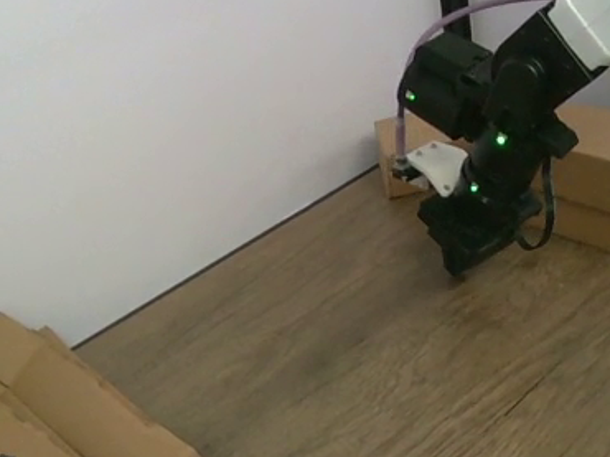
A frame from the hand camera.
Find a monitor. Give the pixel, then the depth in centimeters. I'd need a view that shows the monitor, and this one doesn't.
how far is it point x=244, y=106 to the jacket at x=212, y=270 I can't spot any jacket.
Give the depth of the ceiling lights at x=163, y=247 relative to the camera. No ceiling lights in view, so I can't say.
